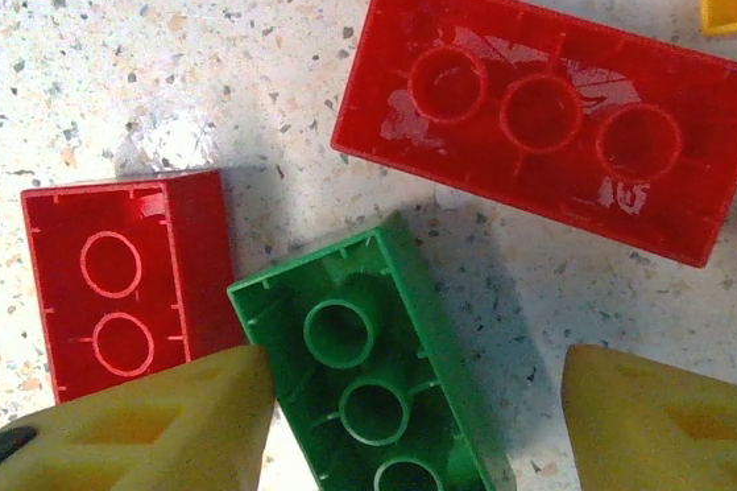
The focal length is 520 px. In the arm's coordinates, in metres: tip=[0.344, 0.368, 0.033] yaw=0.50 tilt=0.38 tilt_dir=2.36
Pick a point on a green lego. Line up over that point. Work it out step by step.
Green lego: at (388, 415)
Where the gripper would land: (417, 369)
Offset right in the image ≈ -0.006 m
Offset up in the image ≈ -0.011 m
Image right, in the arm's axes = (cos(yaw), sin(yaw)) = (cos(0.50), sin(0.50)) = (0.878, 0.479)
Image up, in the arm's axes = (-sin(yaw), cos(yaw)) = (-0.479, 0.878)
Move = offset right × image right + offset up × image up = -0.006 × (0.878, 0.479) + (-0.011) × (-0.479, 0.878) = (0.000, -0.013) m
Goal = tip + move = (0.344, 0.368) + (0.000, -0.013) = (0.344, 0.355) m
Length of the move = √(0.000² + (-0.013)²) = 0.013 m
Already lined up (within 0.02 m)? 0.013 < 0.02, so yes
